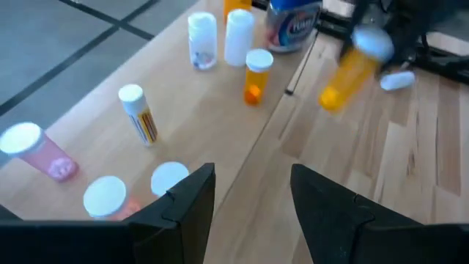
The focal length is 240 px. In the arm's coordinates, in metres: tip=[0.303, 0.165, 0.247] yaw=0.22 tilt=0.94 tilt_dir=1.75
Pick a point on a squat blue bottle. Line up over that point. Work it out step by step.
Squat blue bottle: at (291, 23)
Where the gripper would land: (233, 253)
Error right in the image: about 0.061 m
Error up in the image: about 0.228 m
Image right, in the arm's axes = (cos(yaw), sin(yaw)) = (cos(0.22), sin(0.22)) = (0.976, 0.218)
Image up, in the arm's axes = (-sin(yaw), cos(yaw)) = (-0.218, 0.976)
Move = error right * image right + error up * image up = 0.061 * (0.976, 0.218) + 0.228 * (-0.218, 0.976) = (0.010, 0.236) m
Target = tip + move = (0.303, 0.165) + (0.010, 0.236) = (0.313, 0.401) m
Distance to move = sqrt(0.010^2 + 0.236^2) = 0.236 m
Lined up before moving (within 0.02 m)? 0.236 >= 0.02, so no
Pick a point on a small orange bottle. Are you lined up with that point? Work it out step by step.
Small orange bottle: at (255, 75)
Where the gripper would land: (233, 253)
Error right in the image: about 0.014 m
Error up in the image: about 0.139 m
Image right, in the arm's axes = (cos(yaw), sin(yaw)) = (cos(0.22), sin(0.22)) = (0.976, 0.218)
Image up, in the arm's axes = (-sin(yaw), cos(yaw)) = (-0.218, 0.976)
Move = error right * image right + error up * image up = 0.014 * (0.976, 0.218) + 0.139 * (-0.218, 0.976) = (-0.017, 0.139) m
Target = tip + move = (0.303, 0.165) + (-0.017, 0.139) = (0.286, 0.304) m
Distance to move = sqrt((-0.017)^2 + 0.139^2) = 0.140 m
Lined up (within 0.02 m)? 0.140 >= 0.02, so no
